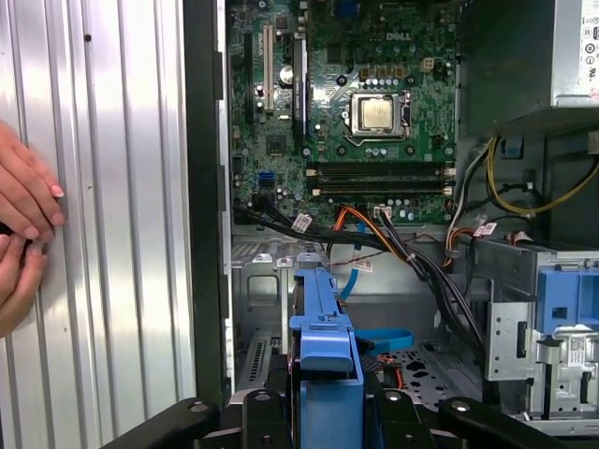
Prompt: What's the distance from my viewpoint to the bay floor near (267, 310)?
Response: 43.8 cm.

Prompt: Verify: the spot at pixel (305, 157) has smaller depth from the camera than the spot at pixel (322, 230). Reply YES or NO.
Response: NO.

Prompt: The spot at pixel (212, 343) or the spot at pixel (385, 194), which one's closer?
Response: The spot at pixel (212, 343).

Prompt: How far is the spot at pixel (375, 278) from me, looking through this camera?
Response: 44.0 cm.

